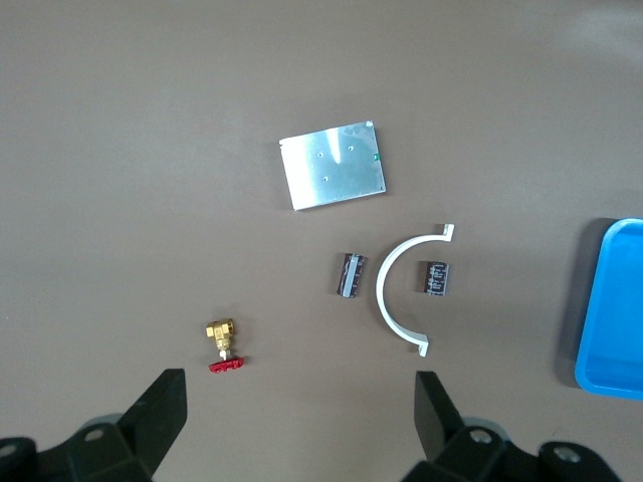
Input: If the white curved clip gets towed away from the middle of the image, which side goes last, right or left?
Output: left
Input: To retreat from the white curved clip, should a gripper at the image's centre head right or left in the picture?
Output: left
